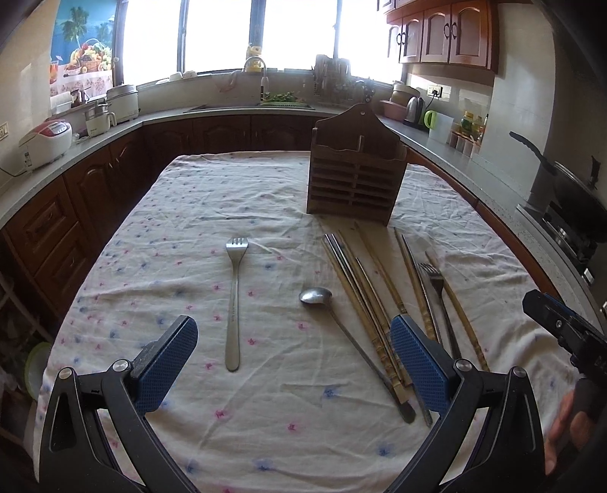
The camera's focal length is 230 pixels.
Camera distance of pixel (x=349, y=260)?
~0.300 m
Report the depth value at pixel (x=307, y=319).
~0.229 m
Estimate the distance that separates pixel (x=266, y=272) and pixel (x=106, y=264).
~0.236 m
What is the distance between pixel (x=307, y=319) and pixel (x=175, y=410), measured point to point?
~0.156 m
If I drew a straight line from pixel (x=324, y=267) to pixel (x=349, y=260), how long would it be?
~0.038 m
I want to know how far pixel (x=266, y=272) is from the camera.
~0.275 m
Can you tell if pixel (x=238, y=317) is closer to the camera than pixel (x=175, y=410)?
No
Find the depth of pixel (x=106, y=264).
~0.258 m
